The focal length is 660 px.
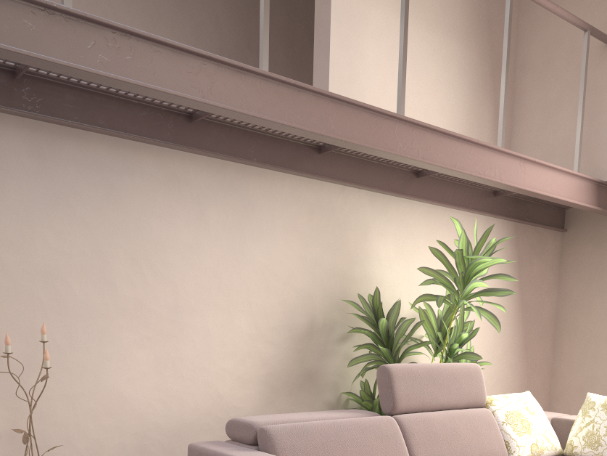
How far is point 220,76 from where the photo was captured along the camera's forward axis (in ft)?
10.2

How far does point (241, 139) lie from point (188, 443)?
172cm

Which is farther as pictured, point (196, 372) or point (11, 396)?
point (196, 372)

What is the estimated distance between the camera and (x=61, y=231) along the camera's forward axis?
329 centimetres

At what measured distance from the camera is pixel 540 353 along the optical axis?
566cm

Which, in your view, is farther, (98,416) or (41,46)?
(98,416)

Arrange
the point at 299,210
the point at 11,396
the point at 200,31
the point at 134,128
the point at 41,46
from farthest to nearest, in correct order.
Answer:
the point at 200,31, the point at 299,210, the point at 134,128, the point at 11,396, the point at 41,46

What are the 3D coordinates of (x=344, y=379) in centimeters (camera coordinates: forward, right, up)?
(427, 27, -97)

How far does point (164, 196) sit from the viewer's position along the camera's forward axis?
12.0 ft

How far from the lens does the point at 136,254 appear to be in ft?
11.5

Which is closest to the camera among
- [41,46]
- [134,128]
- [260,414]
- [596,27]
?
[41,46]

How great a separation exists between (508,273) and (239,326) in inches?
103

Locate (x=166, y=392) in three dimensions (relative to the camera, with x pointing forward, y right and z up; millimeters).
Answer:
(3495, -749, -865)

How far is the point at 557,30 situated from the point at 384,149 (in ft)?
8.67

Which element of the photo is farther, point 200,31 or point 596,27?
point 200,31

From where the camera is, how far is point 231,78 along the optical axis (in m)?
3.13

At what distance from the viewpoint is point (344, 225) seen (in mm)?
4394

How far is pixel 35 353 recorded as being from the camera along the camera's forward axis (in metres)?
3.13

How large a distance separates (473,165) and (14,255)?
8.44 feet

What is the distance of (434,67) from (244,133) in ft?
6.03

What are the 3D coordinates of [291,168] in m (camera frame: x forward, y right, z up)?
(4.16, -0.07, 0.33)

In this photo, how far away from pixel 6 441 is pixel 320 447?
4.89ft

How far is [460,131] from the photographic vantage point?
17.5ft
